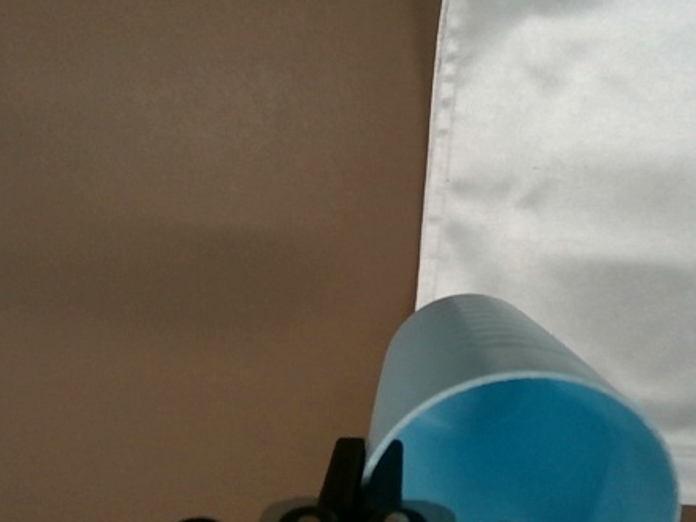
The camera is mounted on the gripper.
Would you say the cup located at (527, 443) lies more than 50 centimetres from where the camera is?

No

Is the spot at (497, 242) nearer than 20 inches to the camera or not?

Yes

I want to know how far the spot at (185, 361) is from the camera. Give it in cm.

40.9 centimetres

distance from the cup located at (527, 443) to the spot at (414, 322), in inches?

2.2 inches

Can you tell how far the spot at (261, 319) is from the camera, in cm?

39.8 centimetres

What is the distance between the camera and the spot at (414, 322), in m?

0.207 metres

